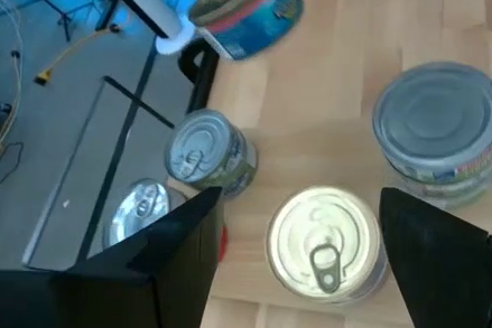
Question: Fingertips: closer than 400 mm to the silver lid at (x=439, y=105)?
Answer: yep

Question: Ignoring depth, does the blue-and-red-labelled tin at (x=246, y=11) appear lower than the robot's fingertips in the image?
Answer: nope

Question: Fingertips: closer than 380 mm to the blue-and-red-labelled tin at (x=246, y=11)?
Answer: yep

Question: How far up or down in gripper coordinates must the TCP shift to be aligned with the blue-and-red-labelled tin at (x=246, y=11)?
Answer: up: 56 mm

